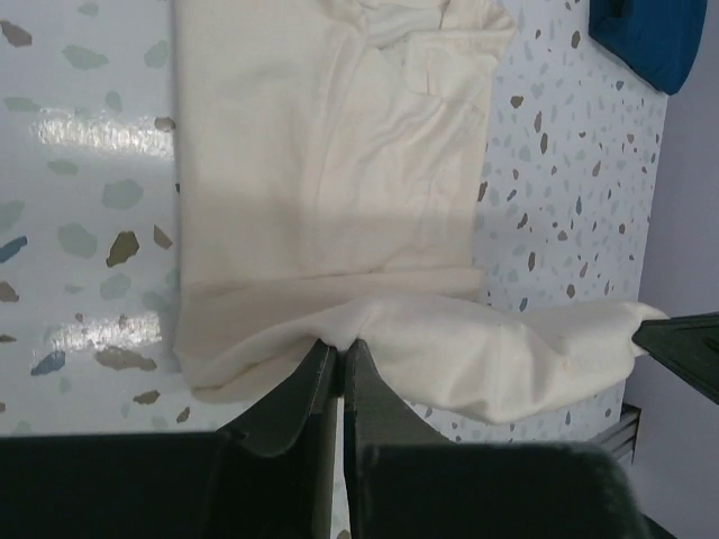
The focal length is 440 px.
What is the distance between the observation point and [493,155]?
391 mm

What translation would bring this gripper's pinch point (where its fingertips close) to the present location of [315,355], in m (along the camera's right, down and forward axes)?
(-0.006, -0.002, -0.027)

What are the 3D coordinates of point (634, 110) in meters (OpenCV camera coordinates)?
(0.334, -0.203, 0.540)

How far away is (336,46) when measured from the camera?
269 millimetres

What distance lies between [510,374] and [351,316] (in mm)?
81

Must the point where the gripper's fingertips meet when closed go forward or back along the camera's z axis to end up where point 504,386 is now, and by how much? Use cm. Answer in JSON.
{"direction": "forward", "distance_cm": 3.7}

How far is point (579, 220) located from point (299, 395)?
1.613ft

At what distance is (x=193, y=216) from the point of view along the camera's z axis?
0.783 ft

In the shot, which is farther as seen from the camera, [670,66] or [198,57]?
[670,66]

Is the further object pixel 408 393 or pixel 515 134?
pixel 515 134

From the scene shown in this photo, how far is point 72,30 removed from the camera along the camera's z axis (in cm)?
19.8

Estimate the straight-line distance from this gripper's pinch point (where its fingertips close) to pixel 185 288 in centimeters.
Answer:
13.1

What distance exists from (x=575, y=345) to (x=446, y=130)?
0.190 metres

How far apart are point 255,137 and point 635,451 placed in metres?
0.782

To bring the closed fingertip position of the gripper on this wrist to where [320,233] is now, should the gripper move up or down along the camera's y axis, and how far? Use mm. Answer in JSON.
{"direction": "up", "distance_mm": 51}

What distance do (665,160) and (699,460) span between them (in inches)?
17.70

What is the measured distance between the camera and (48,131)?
199 mm

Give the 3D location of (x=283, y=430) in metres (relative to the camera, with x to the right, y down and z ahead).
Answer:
(-0.014, 0.027, 0.074)

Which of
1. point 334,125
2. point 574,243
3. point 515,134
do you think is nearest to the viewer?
point 334,125

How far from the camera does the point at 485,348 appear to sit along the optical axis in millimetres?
180

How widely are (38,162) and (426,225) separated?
244 millimetres

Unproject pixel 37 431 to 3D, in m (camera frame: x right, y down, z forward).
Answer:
(-0.163, 0.079, 0.215)

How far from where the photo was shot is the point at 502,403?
185 mm

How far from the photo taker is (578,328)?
23.5 centimetres

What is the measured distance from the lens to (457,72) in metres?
0.336

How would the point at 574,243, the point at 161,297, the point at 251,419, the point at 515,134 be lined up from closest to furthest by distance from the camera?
the point at 251,419, the point at 161,297, the point at 515,134, the point at 574,243
